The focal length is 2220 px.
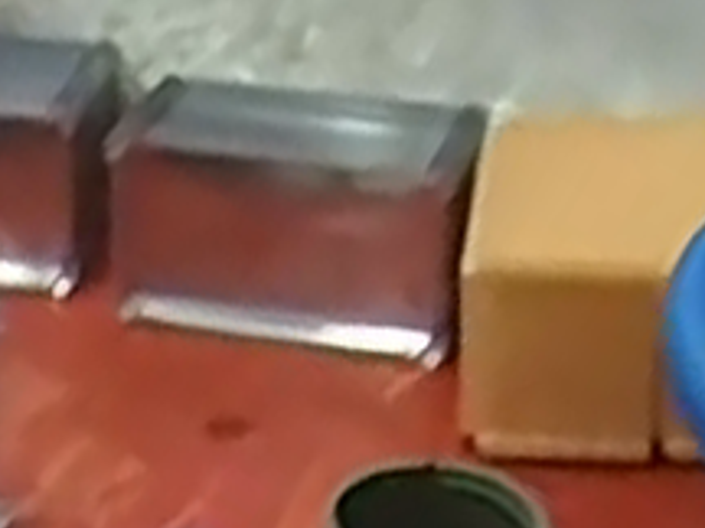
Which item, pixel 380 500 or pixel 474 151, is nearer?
pixel 380 500

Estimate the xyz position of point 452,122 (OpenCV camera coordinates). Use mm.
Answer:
(40, -58, 900)

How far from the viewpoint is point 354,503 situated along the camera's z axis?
0.684 metres

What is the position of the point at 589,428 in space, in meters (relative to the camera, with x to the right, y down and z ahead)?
(0.085, 0.059, 0.804)

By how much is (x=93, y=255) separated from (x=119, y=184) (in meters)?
0.044

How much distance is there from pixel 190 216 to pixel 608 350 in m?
0.198

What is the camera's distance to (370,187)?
0.877 metres

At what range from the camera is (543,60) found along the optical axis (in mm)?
1070

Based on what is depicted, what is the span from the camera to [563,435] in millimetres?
810

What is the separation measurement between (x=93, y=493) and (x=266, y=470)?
0.211ft

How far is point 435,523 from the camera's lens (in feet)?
2.270

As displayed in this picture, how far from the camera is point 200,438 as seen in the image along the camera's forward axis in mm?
836

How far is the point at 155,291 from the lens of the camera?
910mm

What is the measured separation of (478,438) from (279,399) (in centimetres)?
8.3

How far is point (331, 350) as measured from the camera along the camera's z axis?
0.886m

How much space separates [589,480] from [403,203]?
0.137 meters

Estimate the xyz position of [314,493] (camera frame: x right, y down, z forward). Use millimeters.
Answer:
(-14, 83, 804)

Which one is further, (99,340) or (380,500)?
(99,340)

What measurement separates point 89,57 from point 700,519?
0.372 m

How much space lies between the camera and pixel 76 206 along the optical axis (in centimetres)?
92.7
